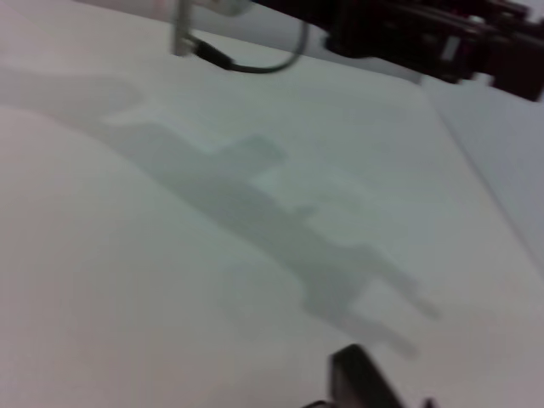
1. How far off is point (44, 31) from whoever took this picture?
The distance between the lens and point (44, 31) is 21.9 in.
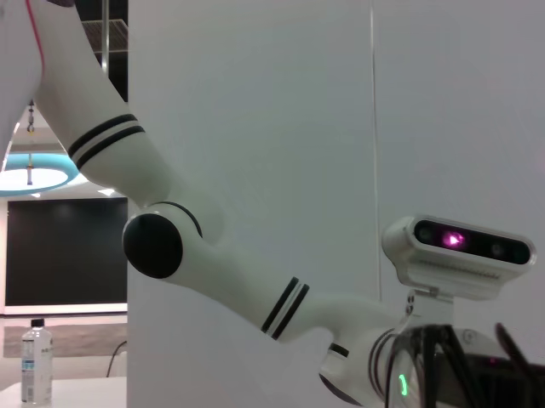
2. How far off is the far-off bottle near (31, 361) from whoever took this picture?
The distance between the lens and the far-off bottle near (31, 361) is 38.5 in.
